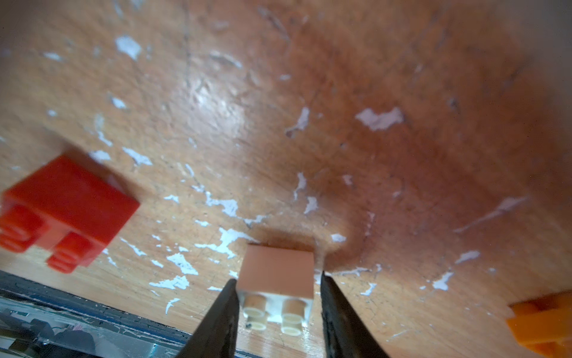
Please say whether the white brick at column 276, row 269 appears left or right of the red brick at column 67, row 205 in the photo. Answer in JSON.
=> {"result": "right"}
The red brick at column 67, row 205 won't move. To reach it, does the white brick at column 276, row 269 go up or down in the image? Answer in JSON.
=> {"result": "up"}
